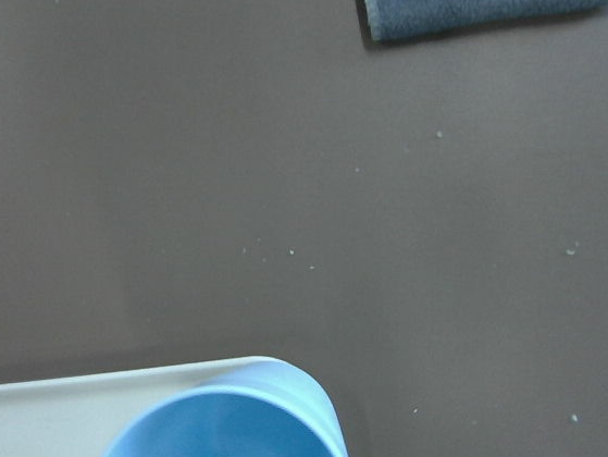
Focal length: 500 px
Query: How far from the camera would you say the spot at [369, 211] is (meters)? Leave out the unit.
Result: 0.255
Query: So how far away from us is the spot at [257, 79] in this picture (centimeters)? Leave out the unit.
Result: 26.9
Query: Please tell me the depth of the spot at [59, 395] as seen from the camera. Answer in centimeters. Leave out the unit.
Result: 26.9
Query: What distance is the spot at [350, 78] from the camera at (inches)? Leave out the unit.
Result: 10.3
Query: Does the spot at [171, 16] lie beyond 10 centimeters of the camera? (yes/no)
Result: Yes
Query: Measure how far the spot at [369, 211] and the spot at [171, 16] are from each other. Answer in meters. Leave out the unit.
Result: 0.155
